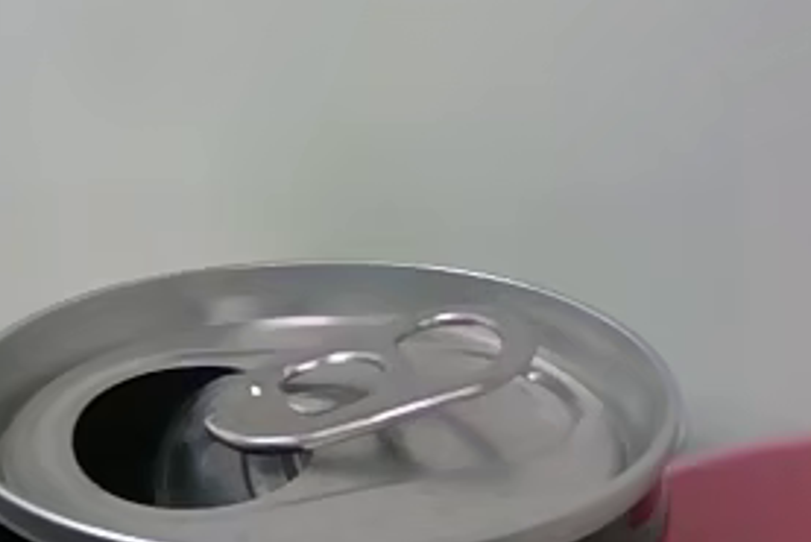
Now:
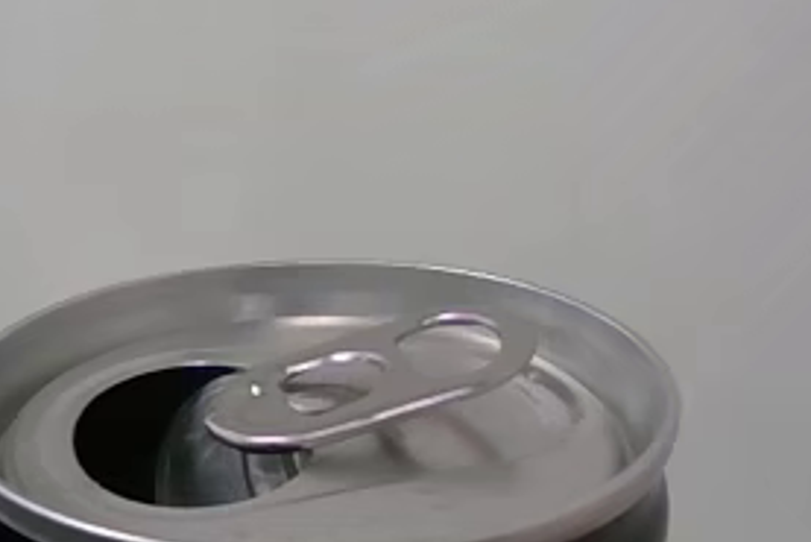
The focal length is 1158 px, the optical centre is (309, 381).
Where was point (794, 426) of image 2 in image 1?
[709, 129]
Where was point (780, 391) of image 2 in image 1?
[698, 106]
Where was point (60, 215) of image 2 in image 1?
[44, 118]
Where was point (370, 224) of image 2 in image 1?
[361, 55]
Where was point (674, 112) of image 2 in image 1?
out of view
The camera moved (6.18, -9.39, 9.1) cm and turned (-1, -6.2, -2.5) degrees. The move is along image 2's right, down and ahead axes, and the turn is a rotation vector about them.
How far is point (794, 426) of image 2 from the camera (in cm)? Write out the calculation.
Same point in image 1: (709, 129)
Lens distortion: small
Corrected for the turn = (709, 129) rotated by (1, 6.2, 2.5) degrees = (869, 117)
Parallax in y = 117 − 426 = -309 px
Pixels from centre = 117 − 381 = -264 px
Depth = (focal length × move down − pixels from centre × move ahead) / parallax = (1158 × (-9.39) − (-264) × 9.1) / (-309) = (-10873.62 − (-2402.4)) / (-309) = -8471.22 / (-309) = 27.4 cm
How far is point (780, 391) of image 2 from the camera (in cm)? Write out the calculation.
Same point in image 1: (698, 106)
Lens distortion: small
Corrected for the turn = (698, 106) rotated by (1, 6.2, 2.5) degrees = (858, 93)
Parallax in y = 93 − 391 = -298 px
Pixels from centre = 93 − 381 = -288 px
Depth = (focal length × move down − pixels from centre × move ahead) / parallax = (1158 × (-9.39) − (-288) × 9.1) / (-298) = (-10873.62 − (-2620.8)) / (-298) = -8252.82 / (-298) = 27.7 cm
